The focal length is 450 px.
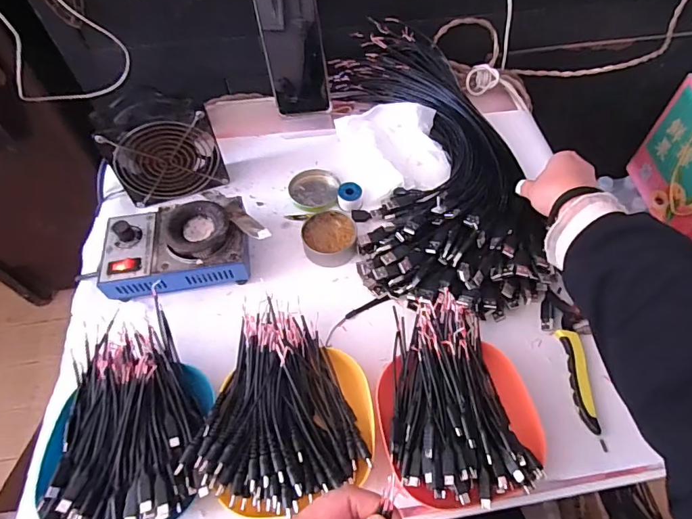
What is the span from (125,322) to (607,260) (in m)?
0.440

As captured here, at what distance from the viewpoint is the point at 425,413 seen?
0.386m

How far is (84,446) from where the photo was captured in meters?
0.389

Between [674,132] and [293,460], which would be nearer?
[293,460]

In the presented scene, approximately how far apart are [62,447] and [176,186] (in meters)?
0.305

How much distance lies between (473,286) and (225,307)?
26.6 cm

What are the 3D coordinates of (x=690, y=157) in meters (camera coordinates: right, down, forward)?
(0.613, -0.182, 0.767)

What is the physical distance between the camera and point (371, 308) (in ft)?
1.603

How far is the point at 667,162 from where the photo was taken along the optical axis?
0.826 meters

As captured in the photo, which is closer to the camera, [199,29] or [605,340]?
[605,340]

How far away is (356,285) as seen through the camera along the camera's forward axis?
50.8cm

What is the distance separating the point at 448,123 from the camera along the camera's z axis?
1.967 feet

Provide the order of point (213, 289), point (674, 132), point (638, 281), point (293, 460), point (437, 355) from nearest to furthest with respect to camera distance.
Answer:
1. point (638, 281)
2. point (293, 460)
3. point (437, 355)
4. point (213, 289)
5. point (674, 132)

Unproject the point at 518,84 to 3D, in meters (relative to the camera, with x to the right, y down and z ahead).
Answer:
(0.263, -0.266, 0.673)

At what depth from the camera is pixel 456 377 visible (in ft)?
1.301

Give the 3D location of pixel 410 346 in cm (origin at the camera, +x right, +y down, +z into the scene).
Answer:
(6.2, 8.2, 42.5)

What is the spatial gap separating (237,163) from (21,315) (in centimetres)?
80.9

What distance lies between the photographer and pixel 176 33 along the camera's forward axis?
23.96 inches

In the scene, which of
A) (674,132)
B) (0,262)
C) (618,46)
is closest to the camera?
(618,46)

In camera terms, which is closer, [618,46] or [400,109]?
[400,109]

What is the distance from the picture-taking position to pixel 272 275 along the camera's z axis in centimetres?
52.5

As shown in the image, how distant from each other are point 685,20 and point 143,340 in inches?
34.72

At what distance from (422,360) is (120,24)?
55.2 centimetres
